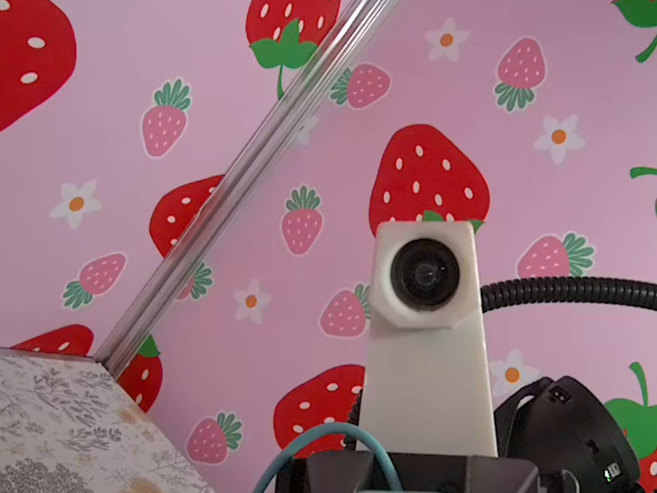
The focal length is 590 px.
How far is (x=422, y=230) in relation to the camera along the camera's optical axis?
19.4cm

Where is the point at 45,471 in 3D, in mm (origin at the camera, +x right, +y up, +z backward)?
(-277, -212, -591)

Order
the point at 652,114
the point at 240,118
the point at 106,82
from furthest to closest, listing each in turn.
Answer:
the point at 240,118 → the point at 652,114 → the point at 106,82

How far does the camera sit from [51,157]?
27.01 inches

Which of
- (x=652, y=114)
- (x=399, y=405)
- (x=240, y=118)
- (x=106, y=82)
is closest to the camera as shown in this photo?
(x=399, y=405)

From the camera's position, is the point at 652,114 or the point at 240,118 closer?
the point at 652,114

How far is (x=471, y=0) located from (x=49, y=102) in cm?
55.2

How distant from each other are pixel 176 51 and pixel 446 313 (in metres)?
0.616

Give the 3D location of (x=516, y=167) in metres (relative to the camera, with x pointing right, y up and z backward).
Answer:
(0.255, 0.095, -0.784)

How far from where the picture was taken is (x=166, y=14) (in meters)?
0.693

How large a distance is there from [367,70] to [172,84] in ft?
0.933

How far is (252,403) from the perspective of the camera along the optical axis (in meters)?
0.850

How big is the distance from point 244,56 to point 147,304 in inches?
14.45

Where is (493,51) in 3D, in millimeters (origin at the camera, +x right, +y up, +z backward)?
(230, 243, -829)

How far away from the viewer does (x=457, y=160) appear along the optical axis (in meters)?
0.816

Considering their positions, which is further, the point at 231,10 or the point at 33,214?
the point at 231,10

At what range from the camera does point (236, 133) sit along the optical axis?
0.878m

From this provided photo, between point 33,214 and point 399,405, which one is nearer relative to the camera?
point 399,405

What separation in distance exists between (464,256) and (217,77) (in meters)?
0.661

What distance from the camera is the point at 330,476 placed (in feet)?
0.519

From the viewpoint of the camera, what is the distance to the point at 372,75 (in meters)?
0.887

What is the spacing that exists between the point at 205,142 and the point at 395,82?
0.277 metres

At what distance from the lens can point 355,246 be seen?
2.766 feet
